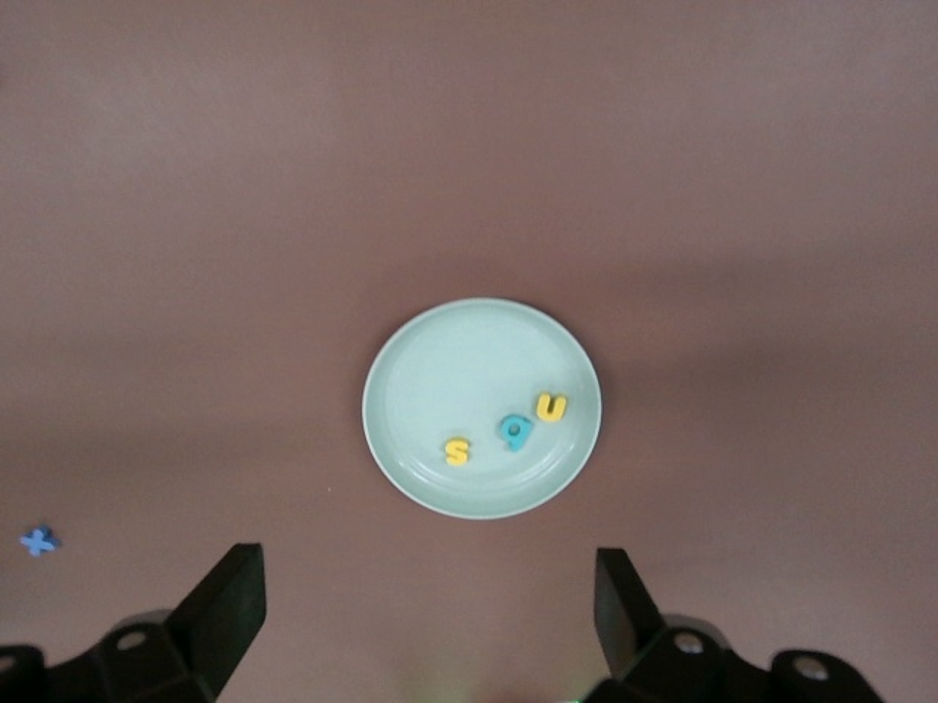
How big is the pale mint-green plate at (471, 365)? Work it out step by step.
Physical span ≈ 19.7 cm
Edges: (362, 408), (600, 408)
Span in pixels = 600 - 362 = 238 px
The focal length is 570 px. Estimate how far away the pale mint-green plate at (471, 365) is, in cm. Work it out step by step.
Depth = focal length × physical span / span in pixels = 570 × 19.7 / 238 = 47.2 cm
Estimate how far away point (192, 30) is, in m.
0.40
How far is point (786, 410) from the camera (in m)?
0.50
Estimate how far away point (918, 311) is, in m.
0.47
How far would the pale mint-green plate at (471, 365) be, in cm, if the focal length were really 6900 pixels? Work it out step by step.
Depth = focal length × physical span / span in pixels = 6900 × 19.7 / 238 = 571.1 cm
